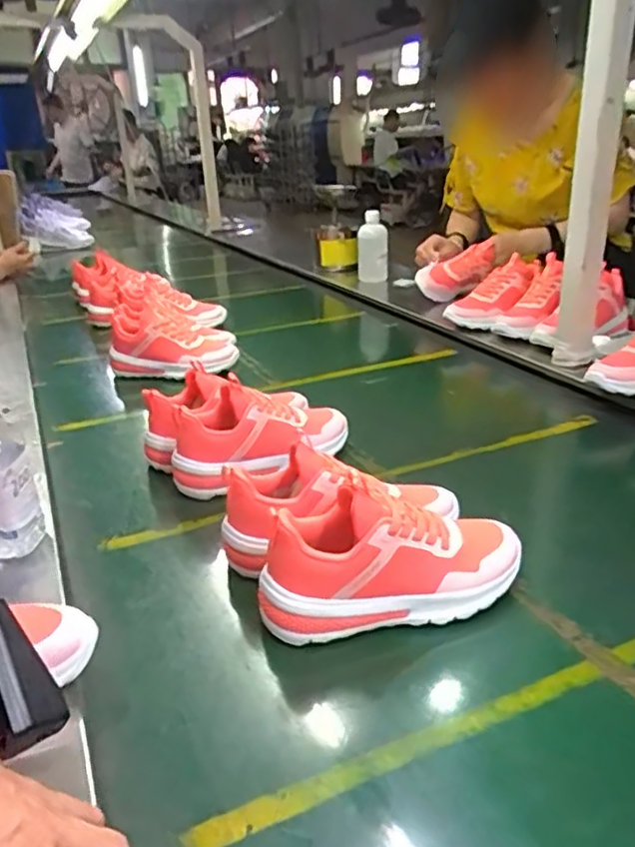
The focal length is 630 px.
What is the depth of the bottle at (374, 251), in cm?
164.1
